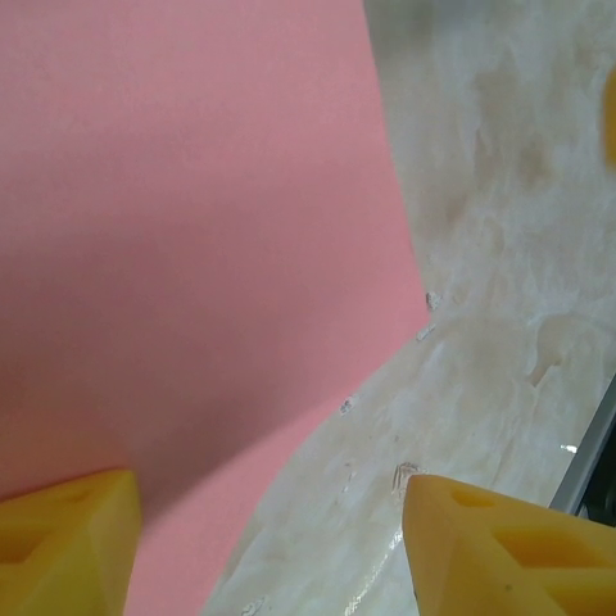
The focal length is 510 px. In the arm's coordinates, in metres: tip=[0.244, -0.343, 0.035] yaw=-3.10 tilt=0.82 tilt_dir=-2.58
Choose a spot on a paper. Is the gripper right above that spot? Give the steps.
Paper: at (123, 232)
Where the gripper would land: (208, 465)
Error right in the picture ≈ -0.019 m
Error up in the picture ≈ 0.049 m
Picture right, in the arm's axes = (cos(yaw), sin(yaw)) = (cos(-3.10), sin(-3.10)) = (-0.999, -0.042)
Picture up, in the arm's axes = (-sin(yaw), cos(yaw)) = (0.042, -0.999)
Move = error right × picture right + error up × picture up = -0.019 × (-0.999, -0.042) + 0.049 × (0.042, -0.999) = (0.021, -0.048) m
New position = tip + move = (0.244, -0.343) + (0.021, -0.048) = (0.265, -0.391) m
Distance to move = √(0.021² + (-0.048)²) = 0.052 m
Lined up (within 0.02 m)? 0.052 ≥ 0.02, so no
